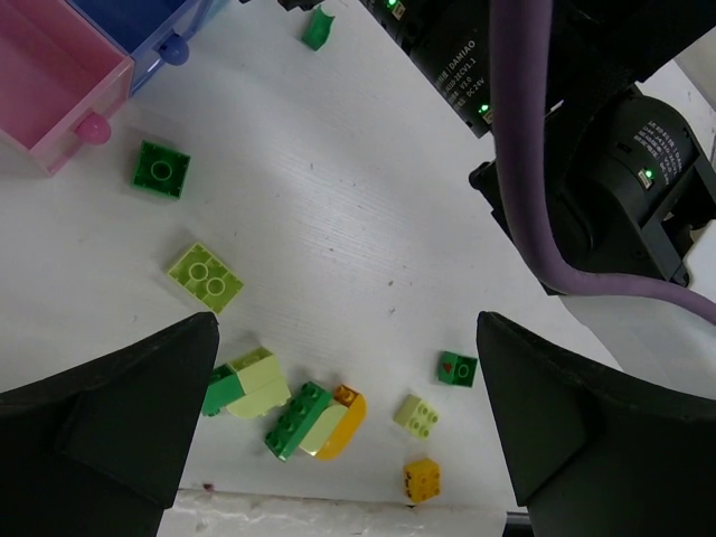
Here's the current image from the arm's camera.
Which appears later when sweeping across the photo from left to right, the thin dark green lego near column 162, row 167 or the dark green plastic brick near column 317, row 34?
=> the dark green plastic brick
In a left-right flipped copy of this picture, which side would the thin dark green lego near column 162, row 167 be on relative to the dark green plastic brick near column 317, row 34, left or right?
=> right
Turn the image a quarter turn anticlockwise: which of the thin dark green lego near column 162, row 167 or the dark green plastic brick near column 317, row 34 is then nearer the left-hand edge?
=> the dark green plastic brick
